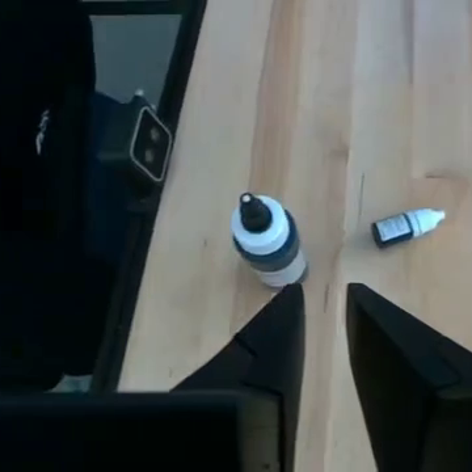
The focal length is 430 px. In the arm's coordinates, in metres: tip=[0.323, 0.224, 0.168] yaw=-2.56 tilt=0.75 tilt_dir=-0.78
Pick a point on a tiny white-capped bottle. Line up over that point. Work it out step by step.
Tiny white-capped bottle: at (395, 230)
Where the gripper would land: (364, 362)
Offset right in the picture: about 0.026 m
Offset up in the picture: about 0.083 m
Picture right, in the arm's axes = (cos(yaw), sin(yaw)) = (cos(-2.56), sin(-2.56)) = (-0.836, -0.549)
Picture up, in the arm's axes = (-sin(yaw), cos(yaw)) = (0.549, -0.836)
Move = offset right * picture right + offset up * picture up = 0.026 * (-0.836, -0.549) + 0.083 * (0.549, -0.836) = (0.024, -0.084) m
New position = tip + move = (0.323, 0.224) + (0.024, -0.084) = (0.347, 0.140) m
Distance to move = sqrt(0.024^2 + (-0.084)^2) = 0.087 m
Already lined up (within 0.02 m)? 0.087 >= 0.02, so no
